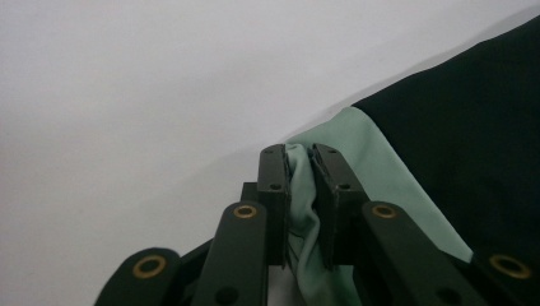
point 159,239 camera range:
10 cm
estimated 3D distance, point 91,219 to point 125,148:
3 cm
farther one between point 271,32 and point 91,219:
Point 271,32
